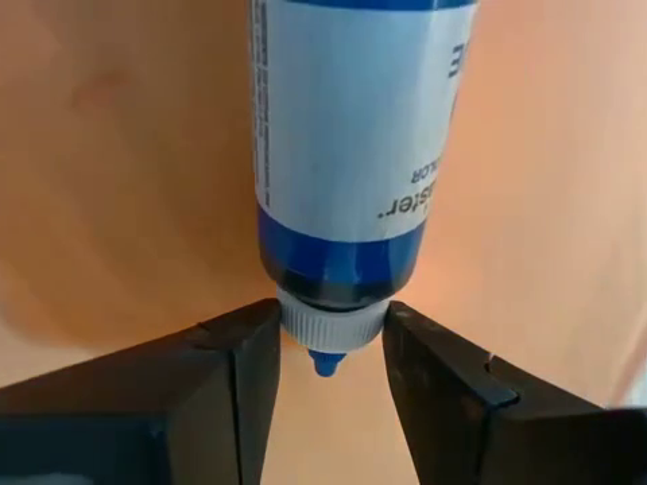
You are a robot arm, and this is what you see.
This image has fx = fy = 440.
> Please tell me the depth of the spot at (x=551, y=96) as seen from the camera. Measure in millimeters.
approximately 106 millimeters
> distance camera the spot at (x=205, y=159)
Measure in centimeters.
approximately 10.1 centimeters
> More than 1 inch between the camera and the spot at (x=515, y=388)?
yes
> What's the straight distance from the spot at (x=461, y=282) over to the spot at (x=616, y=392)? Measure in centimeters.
approximately 8.1 centimeters
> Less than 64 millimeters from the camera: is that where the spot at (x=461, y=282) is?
no
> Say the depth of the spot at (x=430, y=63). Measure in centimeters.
approximately 6.3 centimeters
